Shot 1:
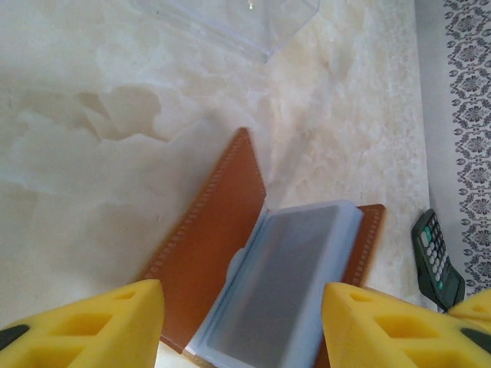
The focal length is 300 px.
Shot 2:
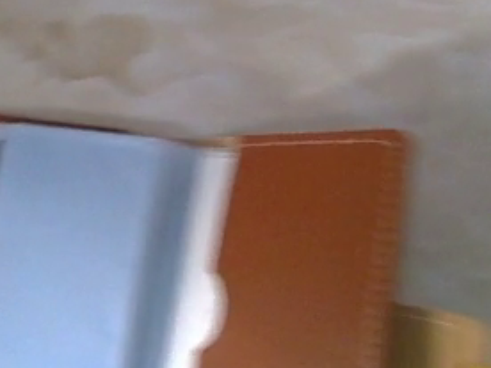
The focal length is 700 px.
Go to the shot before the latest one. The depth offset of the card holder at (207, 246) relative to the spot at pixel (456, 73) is -17.9 inches.
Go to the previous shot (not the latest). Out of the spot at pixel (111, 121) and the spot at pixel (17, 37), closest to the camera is the spot at pixel (17, 37).
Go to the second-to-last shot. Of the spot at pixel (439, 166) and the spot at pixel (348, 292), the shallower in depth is the spot at pixel (348, 292).
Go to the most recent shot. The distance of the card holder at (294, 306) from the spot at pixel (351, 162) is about 1.5 inches.
